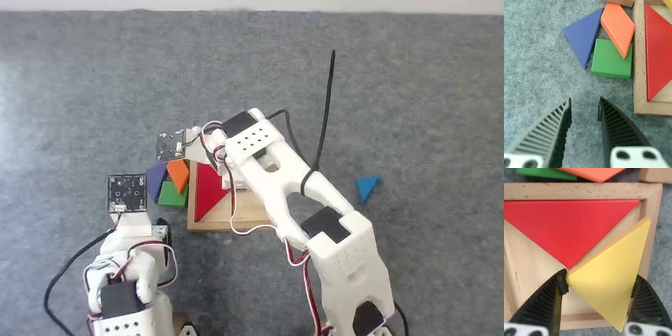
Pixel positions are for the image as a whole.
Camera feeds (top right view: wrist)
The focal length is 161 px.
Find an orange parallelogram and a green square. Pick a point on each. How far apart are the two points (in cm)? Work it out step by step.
Orange parallelogram: pixel (618, 27), depth ~ 14.6 cm
Green square: pixel (611, 61), depth ~ 14.1 cm
Difference across the image ~ 3.2 cm
Depth difference = 14.6 - 14.1 = 0.5 cm
Straight-line distance = sqrt(difference across the image**2 + depth difference**2) = sqrt(3.2**2 + 0.5**2) = 3.2 cm
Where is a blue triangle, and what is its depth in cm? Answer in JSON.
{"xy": [582, 37], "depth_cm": 15.0}
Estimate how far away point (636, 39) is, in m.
0.142
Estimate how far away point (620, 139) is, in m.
0.086
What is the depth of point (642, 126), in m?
0.137
